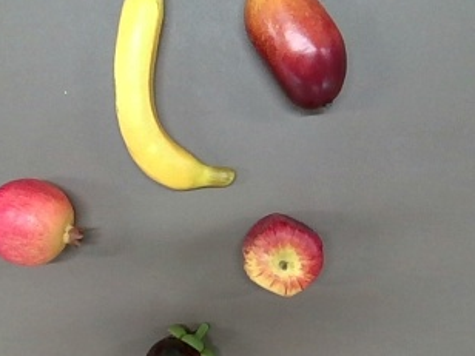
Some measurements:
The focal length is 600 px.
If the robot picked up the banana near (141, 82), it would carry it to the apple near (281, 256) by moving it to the right in the frame.
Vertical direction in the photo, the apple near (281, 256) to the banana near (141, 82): up.
